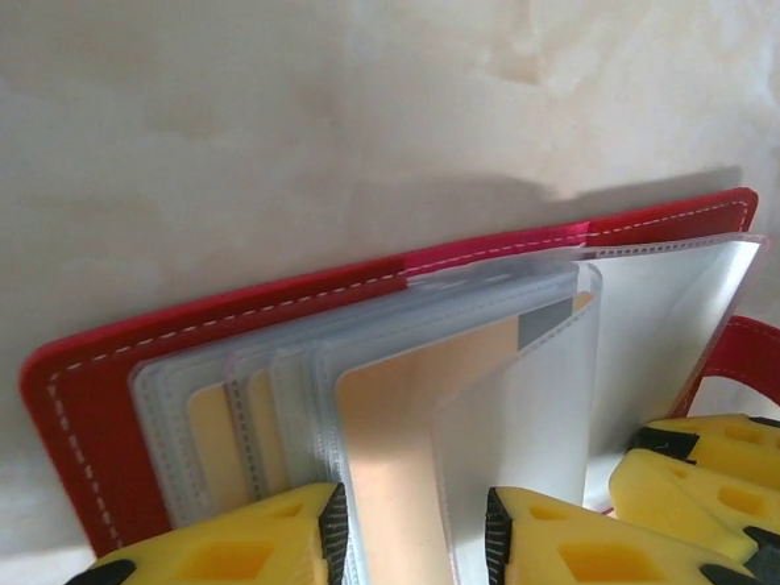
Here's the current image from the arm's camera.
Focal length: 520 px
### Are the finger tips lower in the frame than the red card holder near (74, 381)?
yep

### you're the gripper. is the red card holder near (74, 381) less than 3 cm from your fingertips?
nope

